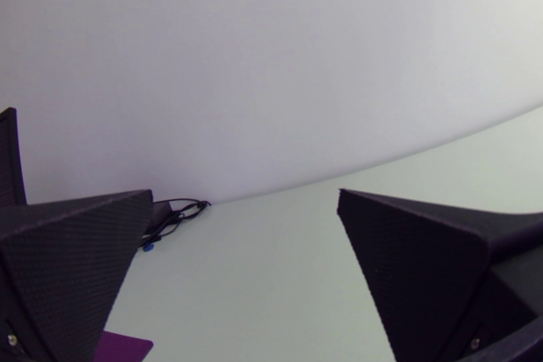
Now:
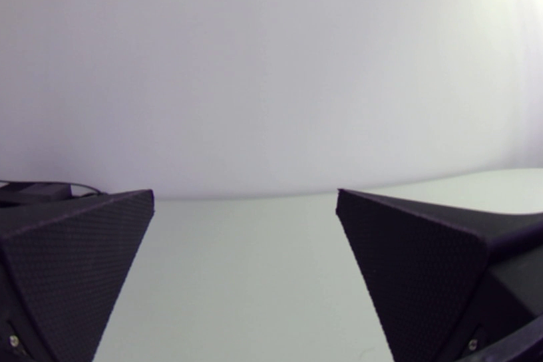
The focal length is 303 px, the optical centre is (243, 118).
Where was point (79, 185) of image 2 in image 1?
[178, 199]
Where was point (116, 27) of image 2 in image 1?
[172, 45]
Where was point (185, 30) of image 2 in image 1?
[239, 29]
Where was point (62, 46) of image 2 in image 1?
[126, 76]
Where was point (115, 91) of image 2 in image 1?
[189, 104]
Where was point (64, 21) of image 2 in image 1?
[121, 53]
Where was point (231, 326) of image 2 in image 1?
[338, 307]
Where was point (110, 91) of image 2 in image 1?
[184, 105]
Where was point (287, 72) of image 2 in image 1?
[349, 44]
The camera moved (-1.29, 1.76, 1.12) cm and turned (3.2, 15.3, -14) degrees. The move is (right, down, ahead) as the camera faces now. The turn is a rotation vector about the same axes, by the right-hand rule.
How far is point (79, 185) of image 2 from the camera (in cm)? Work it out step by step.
In image 1: (178, 199)
Lens distortion: too large to triangulate
Estimated depth ≈ 81.6 cm
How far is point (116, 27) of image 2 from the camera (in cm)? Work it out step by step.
In image 1: (172, 45)
Lens distortion: too large to triangulate
Estimated depth ≈ 78.0 cm
